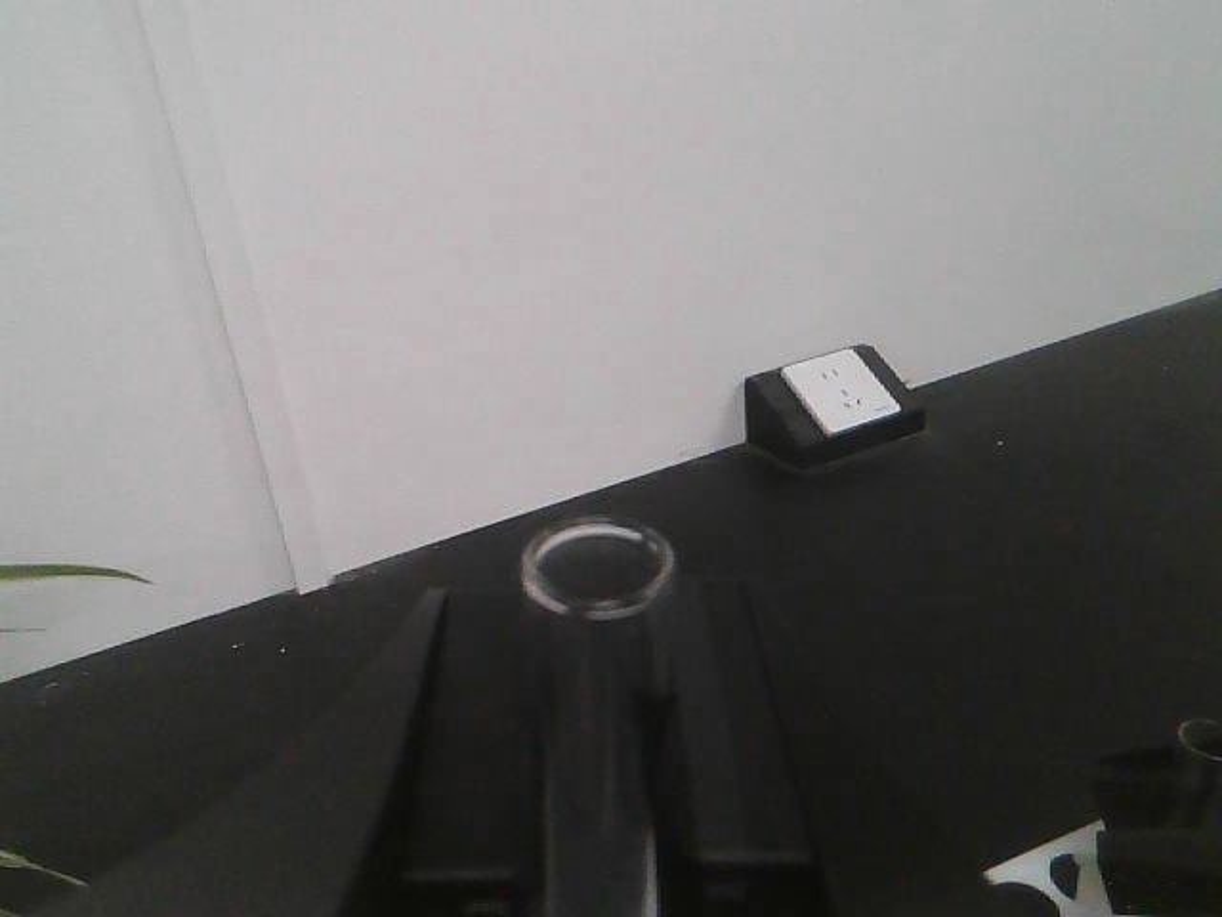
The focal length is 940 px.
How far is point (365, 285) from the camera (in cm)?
73.8
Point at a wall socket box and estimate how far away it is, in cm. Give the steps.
Location: (833, 405)
Edge pixels: (747, 433), (901, 382)
Size in the image = sqrt((901 - 747)^2 + (433 - 382)^2) = 162 px
Physical size: about 15.9 cm
Depth = focal length * physical size / size in the image = 940 * 15.9 / 162 = 92.3 cm
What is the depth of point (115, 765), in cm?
60.6
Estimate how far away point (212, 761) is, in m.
0.599
